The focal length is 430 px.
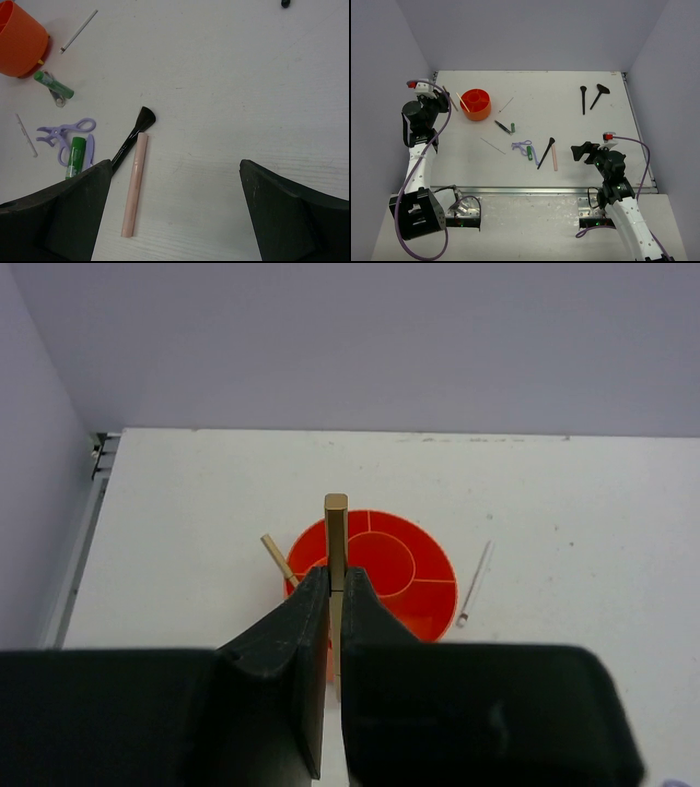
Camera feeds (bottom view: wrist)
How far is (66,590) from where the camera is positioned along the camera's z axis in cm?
43.4

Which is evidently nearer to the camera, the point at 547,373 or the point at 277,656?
the point at 277,656

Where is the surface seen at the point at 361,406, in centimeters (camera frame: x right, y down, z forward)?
(1.2, -17.1, 58.7)

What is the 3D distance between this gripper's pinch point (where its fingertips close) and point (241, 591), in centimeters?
31.8

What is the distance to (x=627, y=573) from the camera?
522 mm

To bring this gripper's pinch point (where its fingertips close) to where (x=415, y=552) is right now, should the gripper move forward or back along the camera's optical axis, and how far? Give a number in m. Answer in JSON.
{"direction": "forward", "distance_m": 0.259}

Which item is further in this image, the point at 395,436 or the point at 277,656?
the point at 395,436

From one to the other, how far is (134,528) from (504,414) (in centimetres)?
52.2

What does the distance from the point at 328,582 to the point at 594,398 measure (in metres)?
0.646

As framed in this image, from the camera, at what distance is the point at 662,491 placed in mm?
624

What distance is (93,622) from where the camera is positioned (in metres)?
0.405

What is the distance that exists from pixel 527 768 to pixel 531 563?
525 mm

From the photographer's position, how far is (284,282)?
45.0 cm

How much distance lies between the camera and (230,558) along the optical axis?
467mm

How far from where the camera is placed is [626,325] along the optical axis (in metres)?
0.541

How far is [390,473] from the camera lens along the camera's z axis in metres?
0.576

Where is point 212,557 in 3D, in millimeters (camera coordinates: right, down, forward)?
(-153, 29, 465)

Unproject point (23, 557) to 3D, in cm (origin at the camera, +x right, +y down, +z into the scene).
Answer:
(-31.9, 2.6, 40.9)

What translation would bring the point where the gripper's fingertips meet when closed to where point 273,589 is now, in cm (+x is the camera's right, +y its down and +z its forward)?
(-7.8, 4.5, 30.1)

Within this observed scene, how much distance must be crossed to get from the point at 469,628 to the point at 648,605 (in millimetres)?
228

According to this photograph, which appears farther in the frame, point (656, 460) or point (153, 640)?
point (656, 460)

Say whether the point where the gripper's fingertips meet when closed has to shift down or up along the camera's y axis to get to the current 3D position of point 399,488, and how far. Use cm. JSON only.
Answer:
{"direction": "up", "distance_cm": 7.2}

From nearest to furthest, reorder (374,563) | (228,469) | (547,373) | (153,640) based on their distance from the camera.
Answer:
(374,563), (153,640), (228,469), (547,373)

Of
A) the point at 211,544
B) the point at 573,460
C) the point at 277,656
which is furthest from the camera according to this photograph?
the point at 573,460

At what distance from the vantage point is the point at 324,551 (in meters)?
0.391

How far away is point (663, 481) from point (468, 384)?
1.121 ft

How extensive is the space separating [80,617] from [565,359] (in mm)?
651
